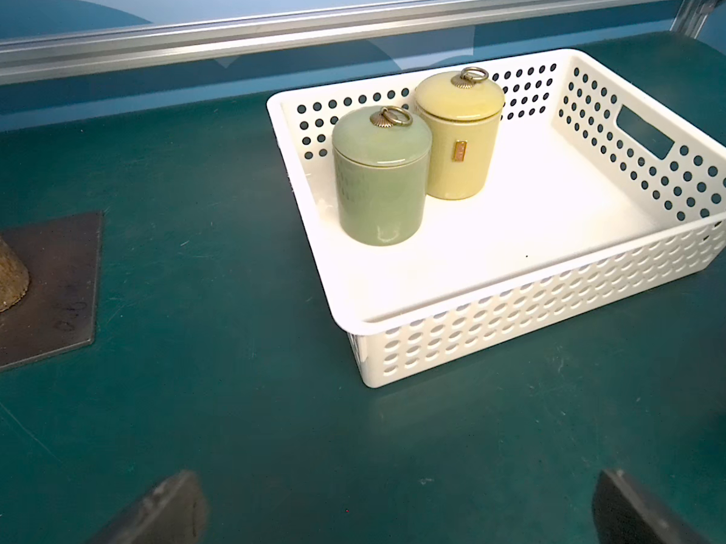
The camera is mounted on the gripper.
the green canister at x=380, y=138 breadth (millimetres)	72
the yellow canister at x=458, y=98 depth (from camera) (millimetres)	344
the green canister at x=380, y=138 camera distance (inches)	12.0
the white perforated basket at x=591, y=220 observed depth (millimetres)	379
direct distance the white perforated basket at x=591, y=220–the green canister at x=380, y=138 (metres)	0.212
